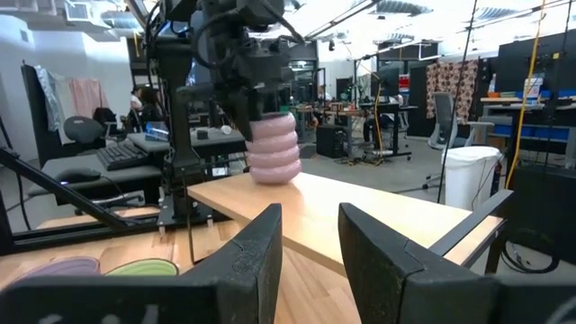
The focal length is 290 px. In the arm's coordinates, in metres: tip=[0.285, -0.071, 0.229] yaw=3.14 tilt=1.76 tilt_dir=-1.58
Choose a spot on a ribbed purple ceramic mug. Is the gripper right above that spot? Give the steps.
Ribbed purple ceramic mug: pixel (274, 148)
Spot straight below the gripper: below the image
Error right in the image ≈ -0.028 m
Error up in the image ≈ 0.358 m
Image right, in the arm's axes = (cos(yaw), sin(yaw)) = (cos(3.14), sin(3.14)) = (-1.000, 0.002)
Image up, in the arm's axes = (-sin(yaw), cos(yaw)) = (-0.002, -1.000)
Move = error right * image right + error up * image up = -0.028 * (-1.000, 0.002) + 0.358 * (-0.002, -1.000) = (0.027, -0.358) m
Target = tip + move = (0.285, -0.071) + (0.027, -0.358) = (0.312, -0.429) m
Length of the move = sqrt(0.027^2 + (-0.358)^2) = 0.359 m
Lined up (within 0.02 m)? 0.359 >= 0.02, so no
